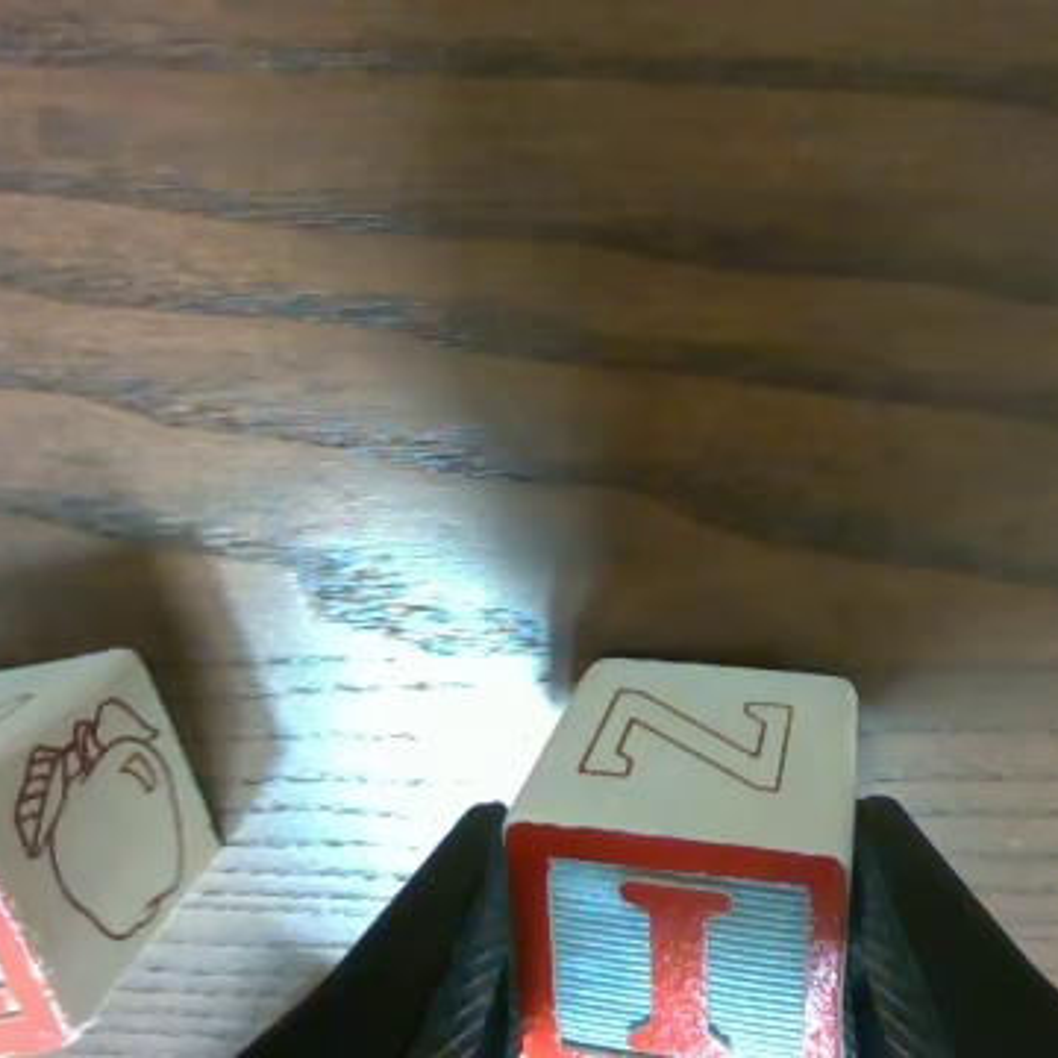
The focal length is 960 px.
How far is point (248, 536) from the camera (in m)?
0.11
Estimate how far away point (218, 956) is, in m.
0.12
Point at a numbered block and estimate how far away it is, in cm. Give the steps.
Location: (683, 818)
Endpoints: (509, 859), (847, 859)
Span in the image = 847 - 509 = 338 px
Physical span ≈ 2.9 cm
Distance from the camera = focal length * physical span / span in the image = 960 * 2.9 / 338 = 8.2 cm
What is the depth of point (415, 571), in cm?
10.7
